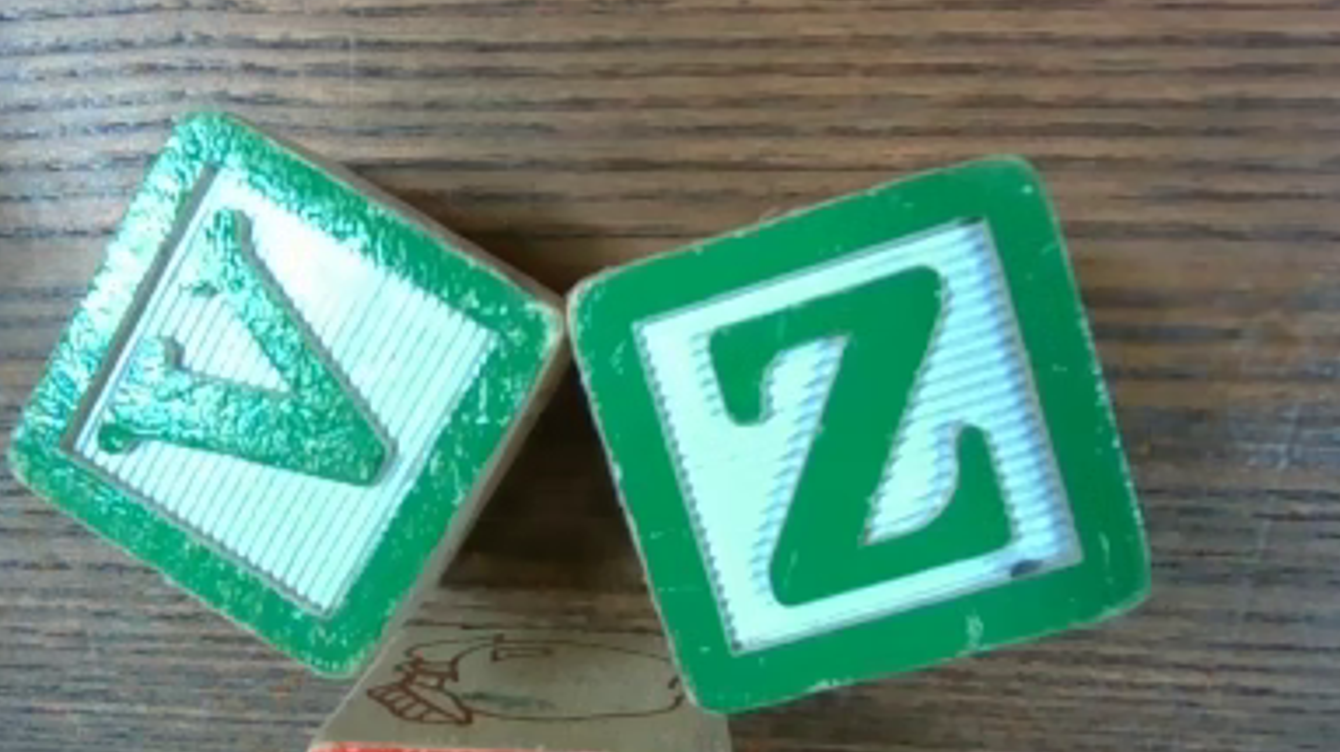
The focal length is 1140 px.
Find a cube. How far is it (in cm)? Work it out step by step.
Location: (841, 372)
Endpoints: (626, 510), (1095, 371)
Size in the image = sqrt((1095 - 626)^2 + (510 - 371)^2) = 489 px
True size: about 3.1 cm
Distance from the camera = focal length * true size / size in the image = 1140 * 3.1 / 489 = 7.2 cm
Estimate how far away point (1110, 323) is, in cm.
9.9
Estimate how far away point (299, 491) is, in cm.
7.9
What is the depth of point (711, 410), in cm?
7.4
